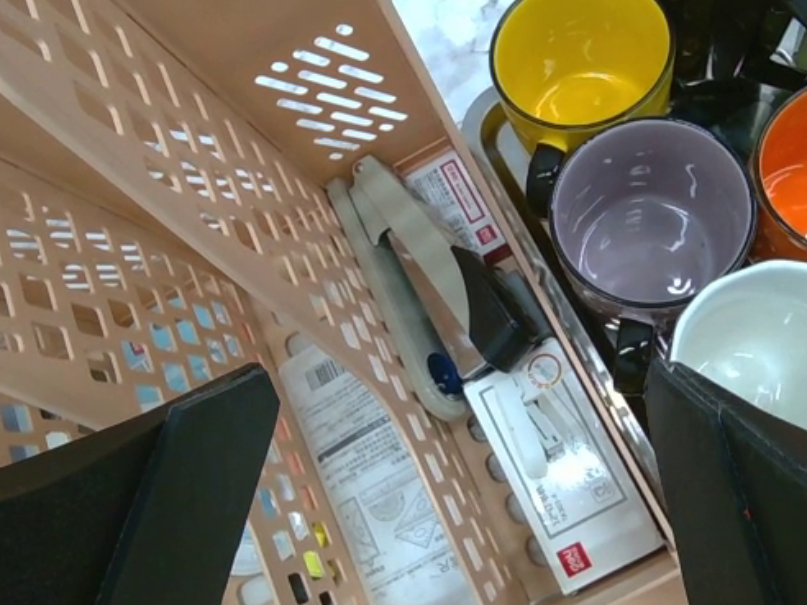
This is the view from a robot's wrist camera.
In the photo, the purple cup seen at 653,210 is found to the right of the gripper.
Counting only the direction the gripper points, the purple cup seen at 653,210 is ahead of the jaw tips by 18.3 centimeters.
